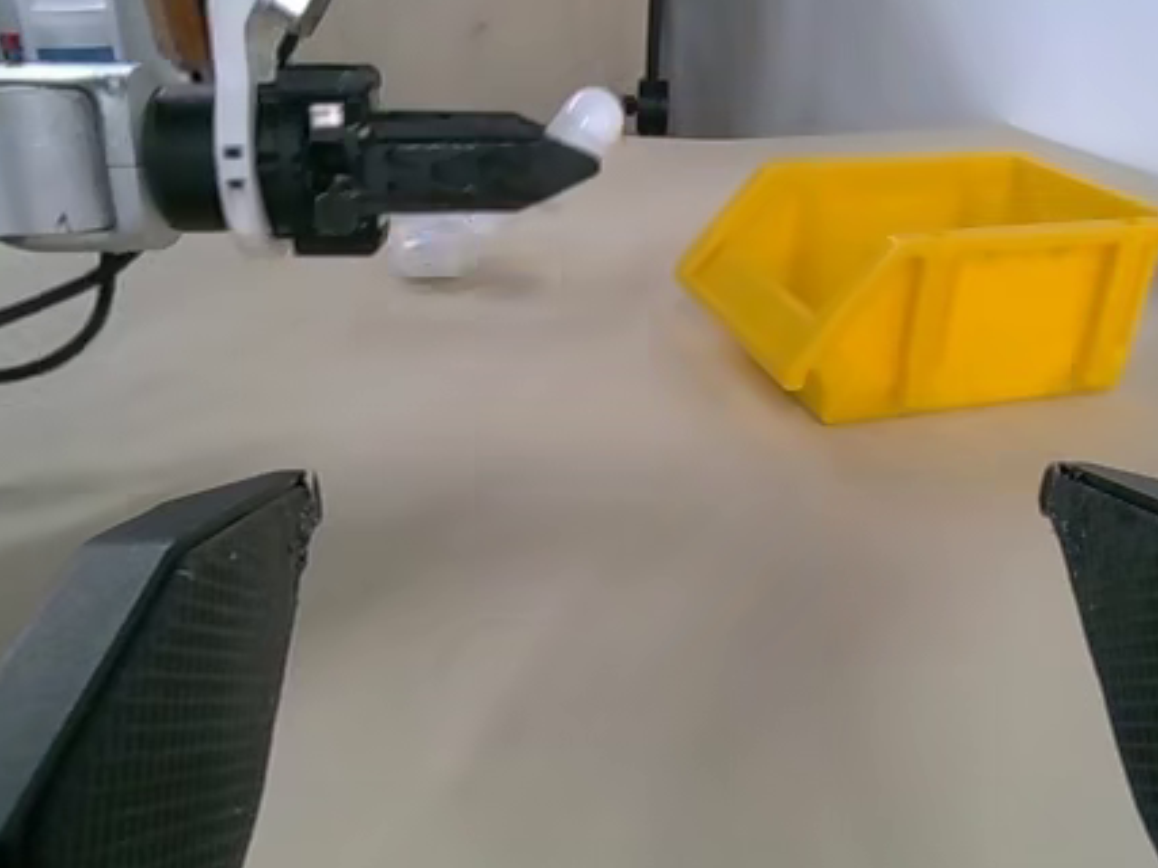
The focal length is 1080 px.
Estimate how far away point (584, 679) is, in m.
0.29
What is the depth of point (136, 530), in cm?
7.9
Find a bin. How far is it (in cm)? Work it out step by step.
Location: (950, 291)
Edge pixels: (691, 297), (1154, 275)
Size in pixels = sqrt((1154 - 691)^2 + (297 - 275)^2) = 464 px
Real size ≈ 19.6 cm
Distance from the camera = focal length * real size / size in pixels = 1080 * 19.6 / 464 = 45.6 cm
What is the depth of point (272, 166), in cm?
33.6
